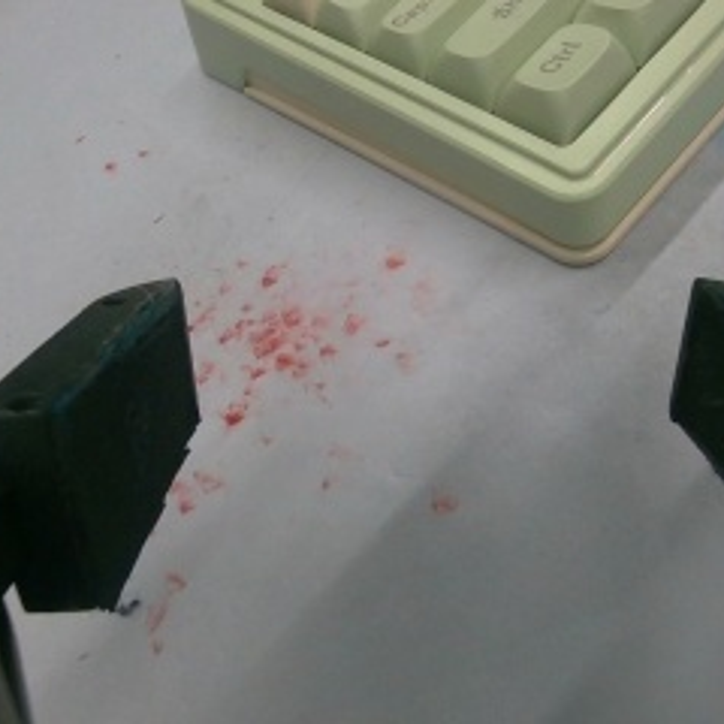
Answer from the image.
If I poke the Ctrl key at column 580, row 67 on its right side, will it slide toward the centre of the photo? yes
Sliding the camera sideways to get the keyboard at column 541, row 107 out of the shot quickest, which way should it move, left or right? left
